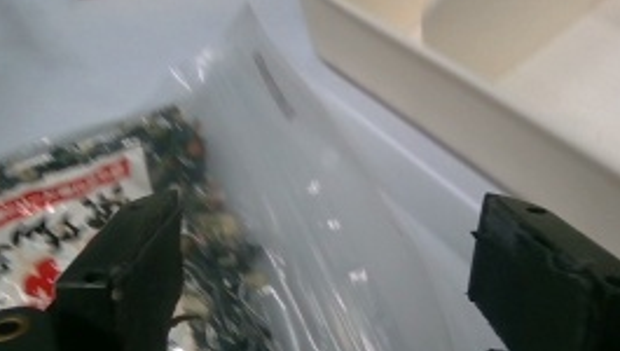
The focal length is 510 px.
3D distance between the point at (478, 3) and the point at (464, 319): 10.9 centimetres.
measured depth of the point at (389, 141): 21.9 centimetres.
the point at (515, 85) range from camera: 22.5 centimetres.
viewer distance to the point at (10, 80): 28.3 centimetres.
